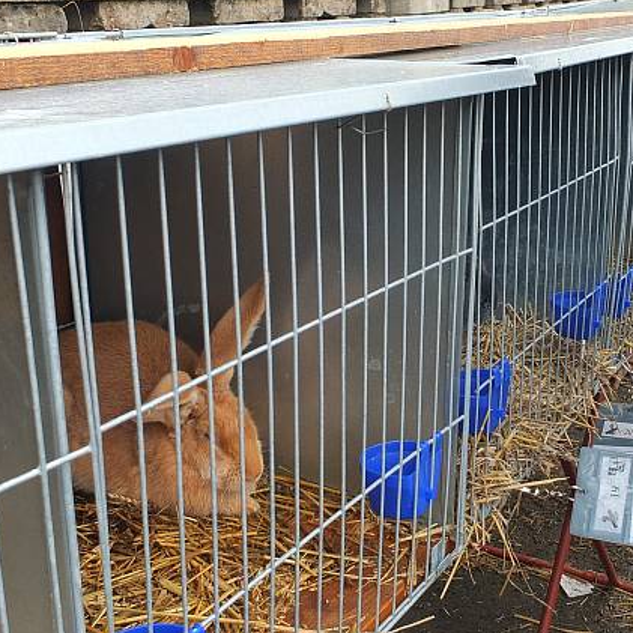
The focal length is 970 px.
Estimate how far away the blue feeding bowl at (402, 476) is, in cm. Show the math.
Edges: (402, 440), (402, 521)
Real span ≈ 19.3 cm
Apparent span = 521 - 440 = 81 px
Distance = focal length · real span / apparent span = 970 · 19.3 / 81 = 231.1 cm
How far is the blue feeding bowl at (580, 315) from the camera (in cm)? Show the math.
Edges: (580, 290), (580, 341)
Real span ≈ 17.7 cm
Apparent span = 341 - 290 = 51 px
Distance = focal length · real span / apparent span = 970 · 17.7 / 51 = 336.6 cm
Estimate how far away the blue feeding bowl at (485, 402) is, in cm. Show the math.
Edges: (485, 366), (485, 435)
Real span ≈ 18.8 cm
Apparent span = 435 - 366 = 69 px
Distance = focal length · real span / apparent span = 970 · 18.8 / 69 = 264.3 cm
